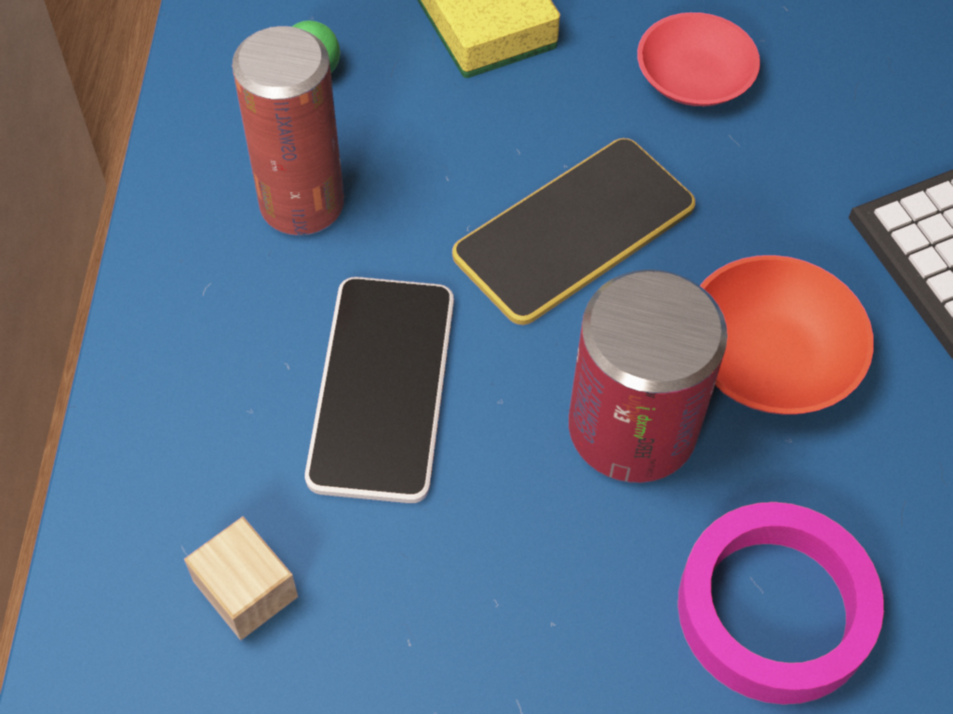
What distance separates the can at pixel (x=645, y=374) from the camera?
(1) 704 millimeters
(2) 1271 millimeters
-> 1
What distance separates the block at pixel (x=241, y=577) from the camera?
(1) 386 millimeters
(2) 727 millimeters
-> 2
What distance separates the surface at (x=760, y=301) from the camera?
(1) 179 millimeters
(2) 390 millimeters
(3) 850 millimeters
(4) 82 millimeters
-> 3
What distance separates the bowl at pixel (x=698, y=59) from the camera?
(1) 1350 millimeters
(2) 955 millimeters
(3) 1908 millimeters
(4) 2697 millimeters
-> 2
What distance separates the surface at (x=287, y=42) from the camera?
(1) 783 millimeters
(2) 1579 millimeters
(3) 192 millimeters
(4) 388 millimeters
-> 1
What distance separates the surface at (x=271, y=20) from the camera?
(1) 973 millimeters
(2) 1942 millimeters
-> 1
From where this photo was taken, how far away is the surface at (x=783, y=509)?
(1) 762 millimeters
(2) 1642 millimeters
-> 1
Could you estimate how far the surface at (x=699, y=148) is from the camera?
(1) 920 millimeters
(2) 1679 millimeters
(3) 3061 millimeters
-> 1
